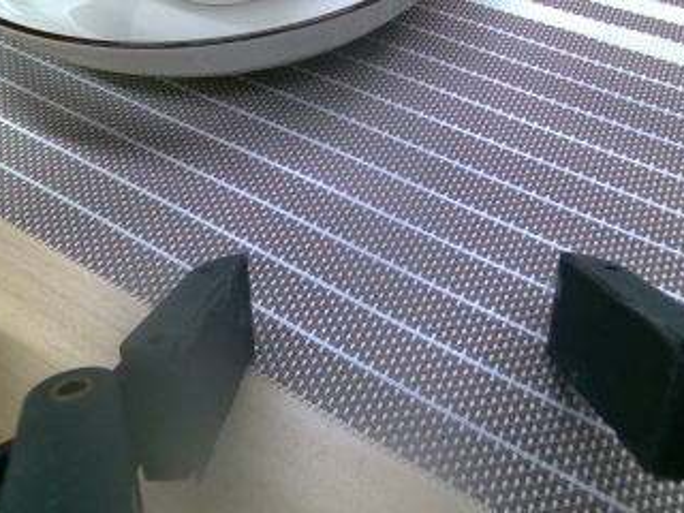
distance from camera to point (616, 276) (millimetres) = 78
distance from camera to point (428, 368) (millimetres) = 103
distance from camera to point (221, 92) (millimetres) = 151
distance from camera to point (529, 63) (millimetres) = 152
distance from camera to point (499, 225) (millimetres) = 121
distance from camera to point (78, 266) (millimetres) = 121
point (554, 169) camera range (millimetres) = 130
